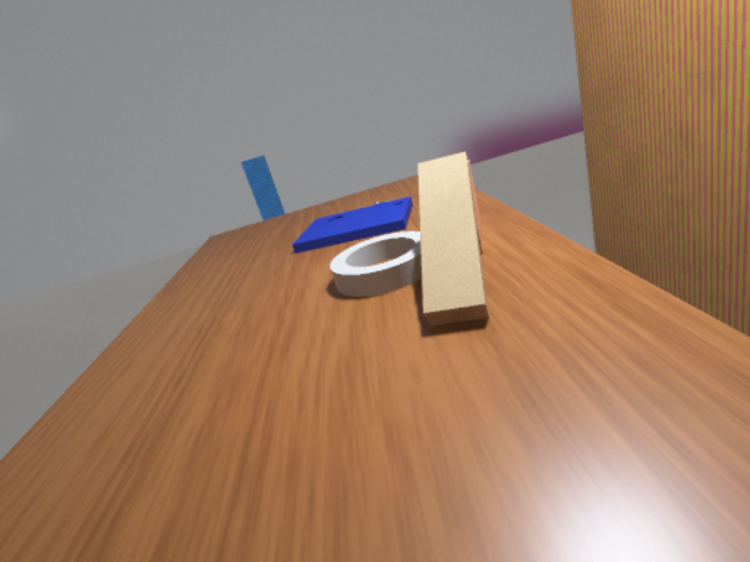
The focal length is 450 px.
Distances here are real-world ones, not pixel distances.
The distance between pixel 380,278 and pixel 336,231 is 9.0 inches.
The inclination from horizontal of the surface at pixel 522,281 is 0°.
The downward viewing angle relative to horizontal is 21°.
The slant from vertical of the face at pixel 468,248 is 59°.
